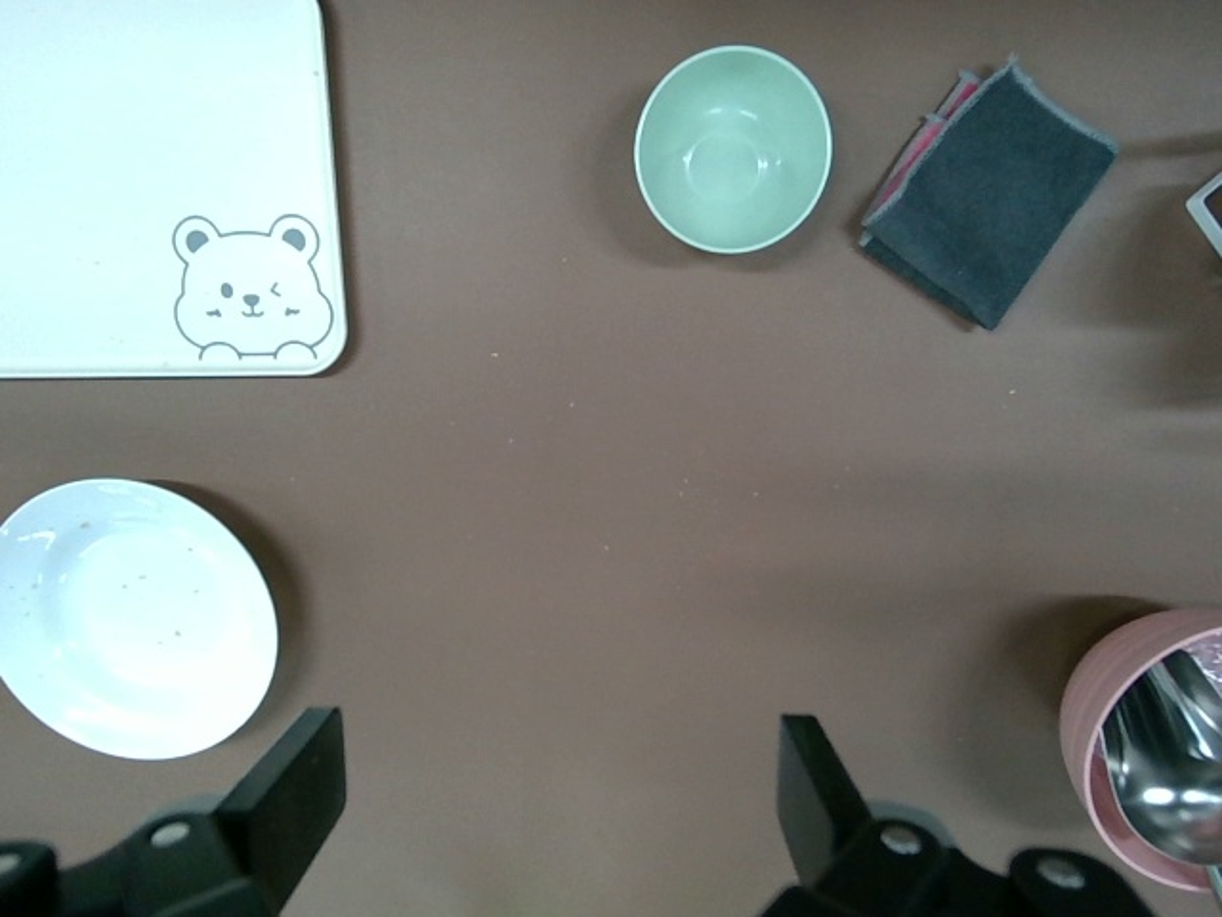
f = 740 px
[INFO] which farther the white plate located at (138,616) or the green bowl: The white plate
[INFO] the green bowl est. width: 12.1 cm
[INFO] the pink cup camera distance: 49.6 cm
